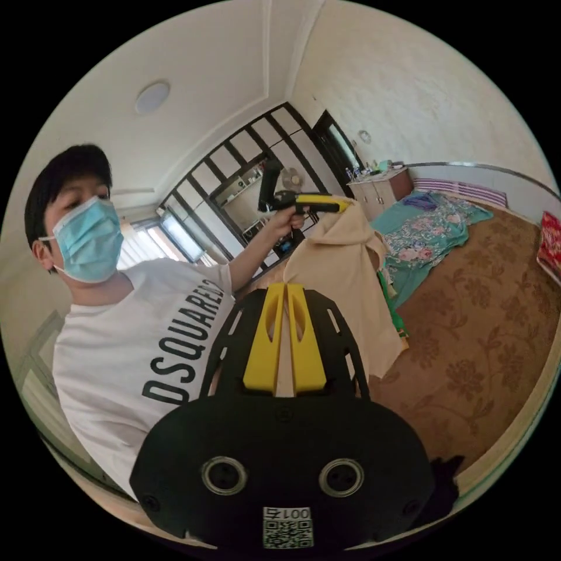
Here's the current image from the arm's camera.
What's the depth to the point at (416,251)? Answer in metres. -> 1.061 m
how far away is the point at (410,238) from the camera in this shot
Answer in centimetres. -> 121.1 cm
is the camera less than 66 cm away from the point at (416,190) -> nope
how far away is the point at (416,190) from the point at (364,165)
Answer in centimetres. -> 142.8 cm
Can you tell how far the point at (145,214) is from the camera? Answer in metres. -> 3.098 m
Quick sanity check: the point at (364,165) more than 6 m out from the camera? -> nope
